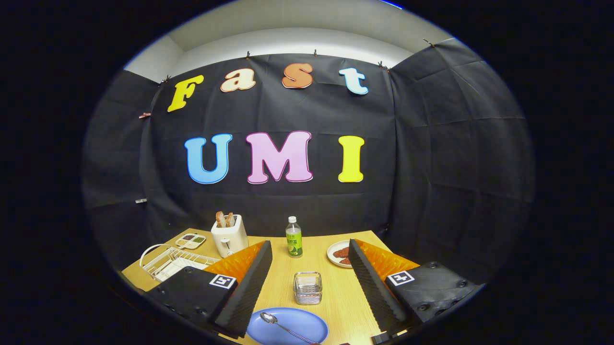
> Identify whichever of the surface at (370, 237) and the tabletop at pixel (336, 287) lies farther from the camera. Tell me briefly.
The surface at (370, 237), it's more distant.
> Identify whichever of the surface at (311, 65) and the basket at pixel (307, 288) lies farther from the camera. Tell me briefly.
The surface at (311, 65), it's more distant.
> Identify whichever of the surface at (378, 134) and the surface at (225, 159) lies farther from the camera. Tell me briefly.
The surface at (378, 134), it's more distant.
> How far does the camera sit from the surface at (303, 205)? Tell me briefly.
It's about 33.2 in away.
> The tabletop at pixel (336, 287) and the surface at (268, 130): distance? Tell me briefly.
Looks like 33.8 in.
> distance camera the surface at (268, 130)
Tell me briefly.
Maybe 30.7 in.
